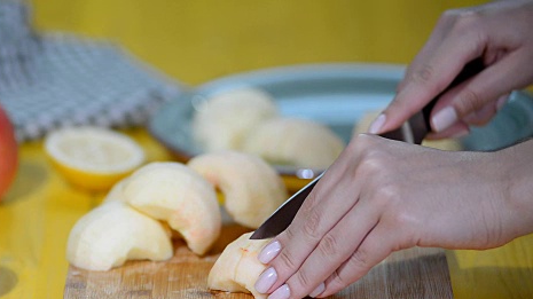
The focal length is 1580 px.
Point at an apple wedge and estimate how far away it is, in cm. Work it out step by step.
Position in the image: (174, 201)
Edges: (131, 175), (220, 228)
Apparent span = sqrt((220 - 131)^2 + (228 - 175)^2) = 104 px
Actual span: about 5.9 cm
Depth = focal length * actual span / apparent span = 1580 * 5.9 / 104 = 89.6 cm
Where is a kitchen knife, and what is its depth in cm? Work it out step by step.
Position in the image: (401, 133)
Edges: (252, 238), (484, 67)
Apparent span = sqrt((484 - 252)^2 + (238 - 67)^2) = 288 px
Actual span: about 17.2 cm
Depth = focal length * actual span / apparent span = 1580 * 17.2 / 288 = 94.4 cm
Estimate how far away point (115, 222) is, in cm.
89.0
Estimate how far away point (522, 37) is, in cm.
93.4
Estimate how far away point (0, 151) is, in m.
1.01
